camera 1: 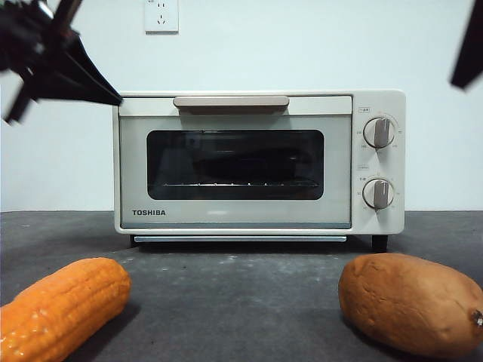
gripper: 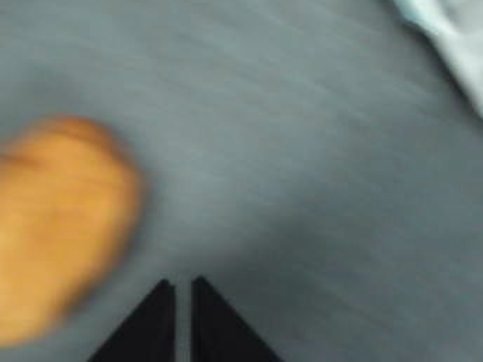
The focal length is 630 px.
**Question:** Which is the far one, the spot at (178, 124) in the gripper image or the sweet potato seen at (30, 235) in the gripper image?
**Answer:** The spot at (178, 124) in the gripper image sits farther back.

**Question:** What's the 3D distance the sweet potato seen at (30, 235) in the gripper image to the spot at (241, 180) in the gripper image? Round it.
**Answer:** Estimated: 5 inches.

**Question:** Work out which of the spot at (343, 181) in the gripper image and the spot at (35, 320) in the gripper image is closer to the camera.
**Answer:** Should be the spot at (35, 320) in the gripper image.

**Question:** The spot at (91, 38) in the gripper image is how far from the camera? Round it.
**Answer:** Roughly 11 inches.

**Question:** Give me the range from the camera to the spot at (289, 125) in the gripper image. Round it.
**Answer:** It's about 13 inches away.

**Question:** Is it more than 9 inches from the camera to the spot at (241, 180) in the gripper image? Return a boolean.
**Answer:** True

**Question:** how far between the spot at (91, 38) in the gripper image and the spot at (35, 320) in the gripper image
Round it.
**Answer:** 5 inches or so.

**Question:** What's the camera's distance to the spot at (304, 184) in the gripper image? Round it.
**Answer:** Roughly 13 inches.

